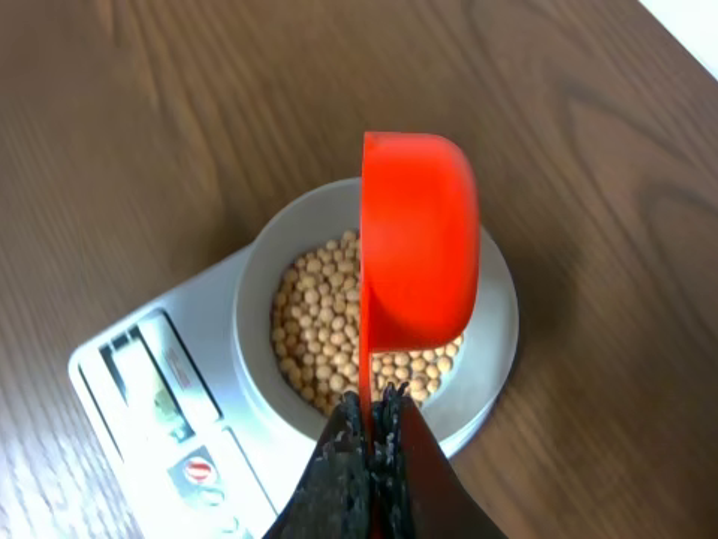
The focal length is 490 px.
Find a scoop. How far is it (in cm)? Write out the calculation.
Position in the image: (419, 195)
Edges: (361, 274), (477, 276)
Size in pixels = sqrt((477 - 361)^2 + (276 - 274)^2) = 116 px
Actual size ≈ 2.5 cm
Distance from the camera = focal length * actual size / size in pixels = 490 * 2.5 / 116 = 10.6 cm
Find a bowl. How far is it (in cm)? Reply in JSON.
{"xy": [320, 216], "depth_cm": 22.8}
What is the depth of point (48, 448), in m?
0.260
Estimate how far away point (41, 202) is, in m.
0.299
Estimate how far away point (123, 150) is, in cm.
31.2
